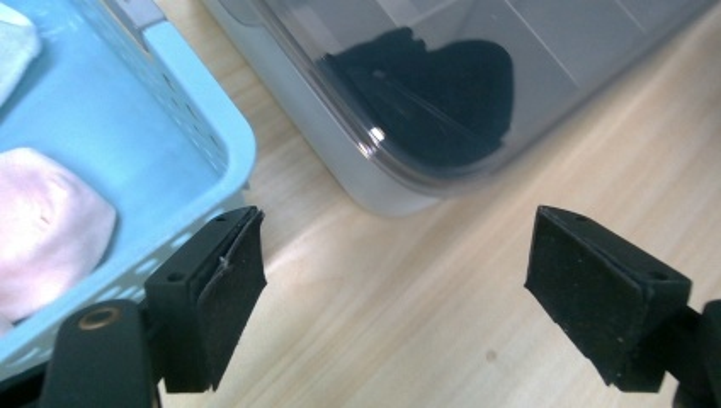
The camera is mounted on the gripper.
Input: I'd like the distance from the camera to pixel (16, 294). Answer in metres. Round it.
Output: 0.16 m
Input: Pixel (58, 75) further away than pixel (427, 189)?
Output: yes
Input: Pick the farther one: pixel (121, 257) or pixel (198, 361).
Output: pixel (121, 257)
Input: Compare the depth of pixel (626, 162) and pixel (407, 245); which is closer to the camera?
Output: pixel (407, 245)
